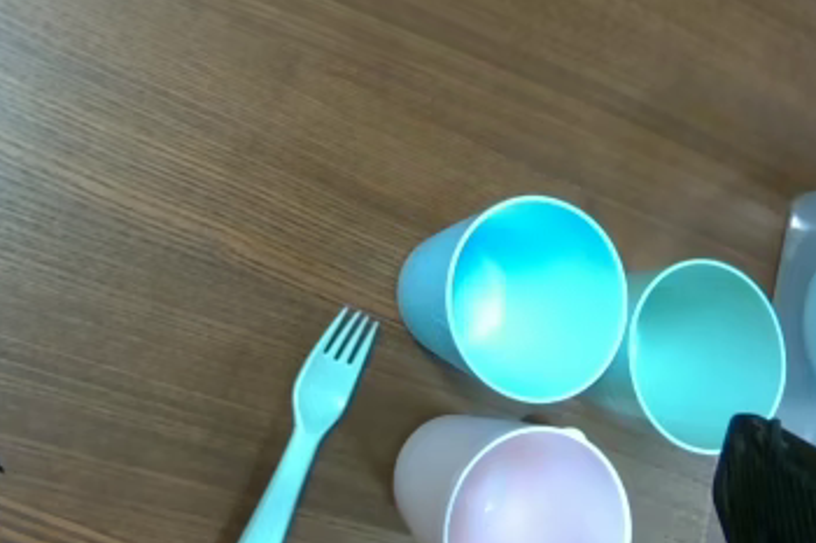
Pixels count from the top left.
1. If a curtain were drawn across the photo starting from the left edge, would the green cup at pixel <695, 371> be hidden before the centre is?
no
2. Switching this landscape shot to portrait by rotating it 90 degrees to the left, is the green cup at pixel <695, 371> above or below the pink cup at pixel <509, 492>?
above
